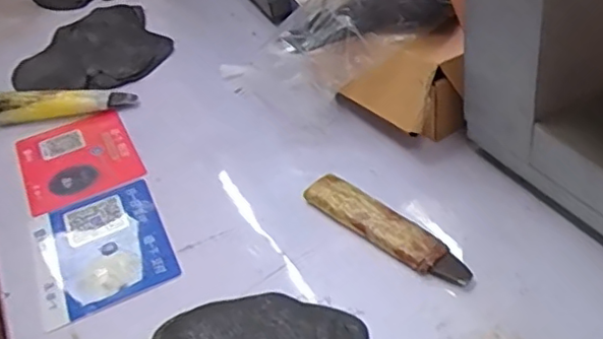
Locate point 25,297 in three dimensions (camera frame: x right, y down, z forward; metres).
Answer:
(-0.246, 0.115, 0.594)

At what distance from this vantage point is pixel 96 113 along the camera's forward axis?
812 millimetres

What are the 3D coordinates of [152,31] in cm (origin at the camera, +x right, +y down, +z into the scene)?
(-22.9, -21.3, 98.2)

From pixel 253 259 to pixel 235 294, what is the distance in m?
0.039

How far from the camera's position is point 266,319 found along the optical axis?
0.513m

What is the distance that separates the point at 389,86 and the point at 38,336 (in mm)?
405

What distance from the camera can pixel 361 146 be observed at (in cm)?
71.5

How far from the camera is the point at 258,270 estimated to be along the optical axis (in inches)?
22.31

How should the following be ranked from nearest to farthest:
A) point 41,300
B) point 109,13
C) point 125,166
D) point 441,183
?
point 41,300
point 441,183
point 125,166
point 109,13

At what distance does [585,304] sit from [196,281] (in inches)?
13.09

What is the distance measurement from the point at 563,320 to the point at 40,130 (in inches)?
25.46

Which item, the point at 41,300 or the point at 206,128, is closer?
the point at 41,300

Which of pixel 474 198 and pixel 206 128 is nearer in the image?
pixel 474 198

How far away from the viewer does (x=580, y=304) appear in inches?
19.13

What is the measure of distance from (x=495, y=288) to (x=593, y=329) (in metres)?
0.083

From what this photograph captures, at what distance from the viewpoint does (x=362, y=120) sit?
0.717 m

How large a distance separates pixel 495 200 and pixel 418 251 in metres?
0.121

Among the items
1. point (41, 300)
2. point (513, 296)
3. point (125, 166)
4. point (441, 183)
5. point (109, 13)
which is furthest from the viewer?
point (109, 13)

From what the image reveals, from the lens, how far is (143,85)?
868mm

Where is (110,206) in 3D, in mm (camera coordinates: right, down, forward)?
(-196, 38, 672)

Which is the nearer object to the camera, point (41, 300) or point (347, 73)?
point (41, 300)

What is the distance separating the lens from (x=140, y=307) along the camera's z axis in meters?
0.558

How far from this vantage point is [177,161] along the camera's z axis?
0.748 meters
